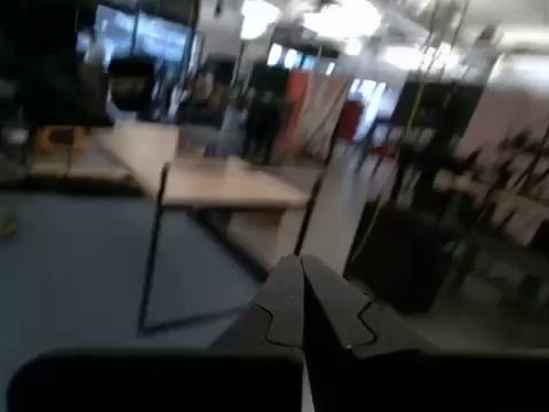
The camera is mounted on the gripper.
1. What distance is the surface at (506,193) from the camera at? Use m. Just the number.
2.64
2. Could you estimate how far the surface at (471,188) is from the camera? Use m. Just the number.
2.76
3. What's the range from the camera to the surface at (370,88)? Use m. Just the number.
3.43
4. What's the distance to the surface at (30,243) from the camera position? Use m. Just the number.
0.49
